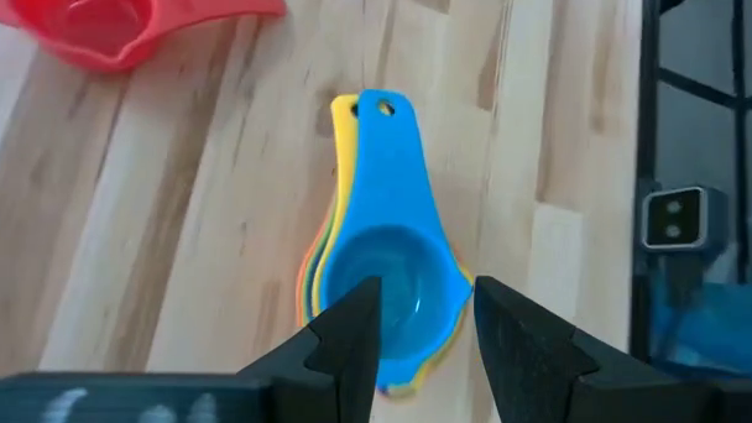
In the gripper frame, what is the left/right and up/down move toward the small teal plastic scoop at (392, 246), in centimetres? Left 1.3 cm, down 2.2 cm
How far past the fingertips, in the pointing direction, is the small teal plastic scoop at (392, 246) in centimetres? Approx. 8.7 cm
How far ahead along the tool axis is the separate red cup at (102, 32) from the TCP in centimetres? Approx. 13.3 cm
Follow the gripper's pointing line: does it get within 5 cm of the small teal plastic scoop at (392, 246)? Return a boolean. True
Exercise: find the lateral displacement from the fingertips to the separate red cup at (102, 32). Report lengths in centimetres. Left 16.6 cm
